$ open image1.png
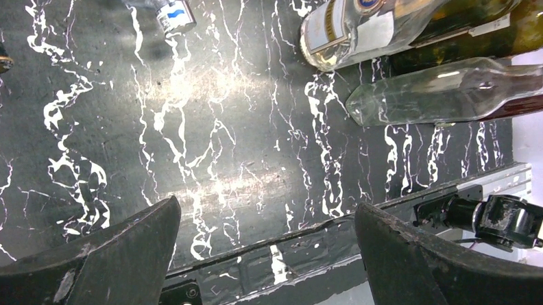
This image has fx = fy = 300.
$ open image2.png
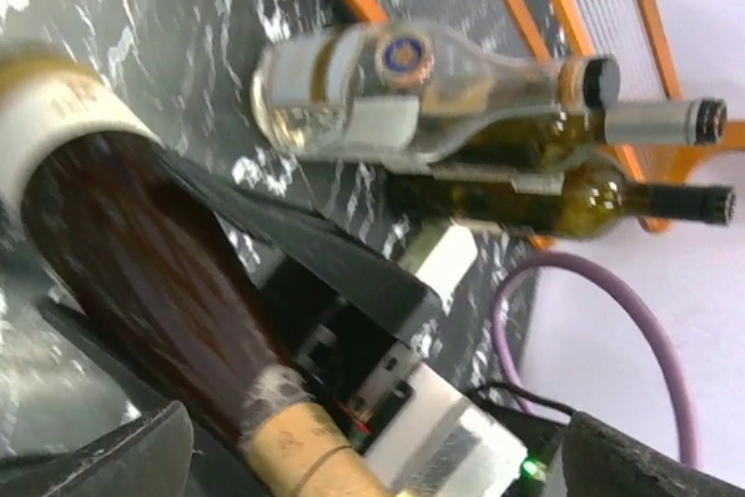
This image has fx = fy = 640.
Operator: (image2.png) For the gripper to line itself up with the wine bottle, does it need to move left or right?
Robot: Left
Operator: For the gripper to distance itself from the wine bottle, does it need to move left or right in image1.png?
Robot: Left
